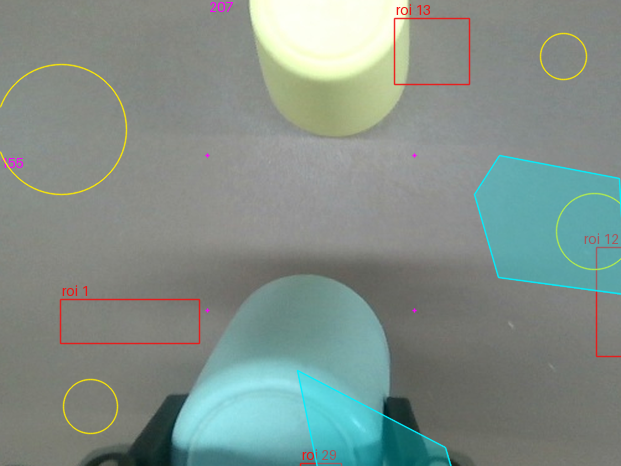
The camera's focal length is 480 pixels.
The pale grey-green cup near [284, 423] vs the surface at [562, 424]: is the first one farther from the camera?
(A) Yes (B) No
(B)
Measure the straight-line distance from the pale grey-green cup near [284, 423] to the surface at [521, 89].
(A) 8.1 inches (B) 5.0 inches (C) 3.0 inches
(A)
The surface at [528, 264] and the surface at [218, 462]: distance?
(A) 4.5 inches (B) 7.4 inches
(B)
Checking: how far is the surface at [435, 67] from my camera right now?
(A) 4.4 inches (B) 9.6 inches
(B)
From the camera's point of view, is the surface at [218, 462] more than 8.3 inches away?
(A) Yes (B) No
(B)
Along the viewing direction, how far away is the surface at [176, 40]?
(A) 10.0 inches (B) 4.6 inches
(A)
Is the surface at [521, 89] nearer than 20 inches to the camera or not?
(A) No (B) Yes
(B)
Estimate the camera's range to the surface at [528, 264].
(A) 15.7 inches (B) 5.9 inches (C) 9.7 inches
(C)
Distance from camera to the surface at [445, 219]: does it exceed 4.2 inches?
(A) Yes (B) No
(A)
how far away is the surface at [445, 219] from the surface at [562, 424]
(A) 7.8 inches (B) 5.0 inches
(B)
